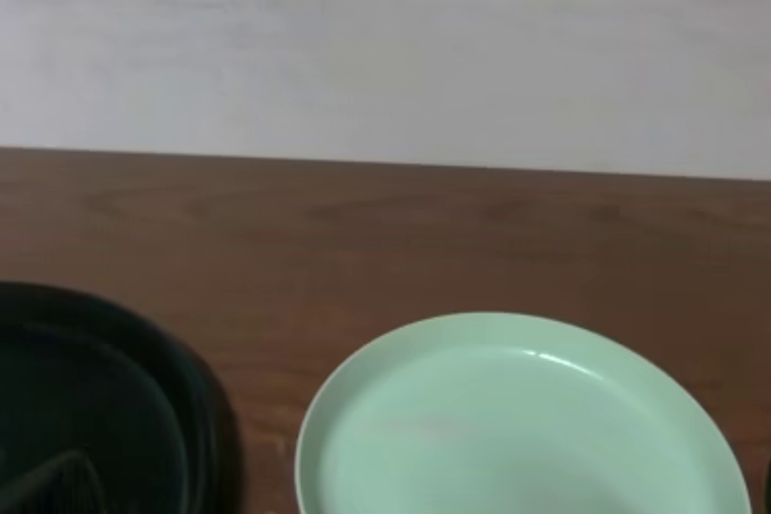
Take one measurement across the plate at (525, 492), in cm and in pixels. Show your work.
True size ≈ 18.3 cm
Edge pixels: (297, 469), (738, 469)
Apparent size = 738 − 297 = 441 px
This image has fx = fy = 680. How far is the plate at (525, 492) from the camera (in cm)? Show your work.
Depth = focal length × true size ÷ apparent size = 680 × 18.3 ÷ 441 = 28.2 cm
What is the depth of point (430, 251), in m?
0.485
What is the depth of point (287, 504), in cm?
29.3
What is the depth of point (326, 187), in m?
0.576
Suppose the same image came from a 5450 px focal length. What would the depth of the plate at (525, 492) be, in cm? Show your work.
Depth = focal length × true size ÷ apparent size = 5450 × 18.3 ÷ 441 = 226.2 cm
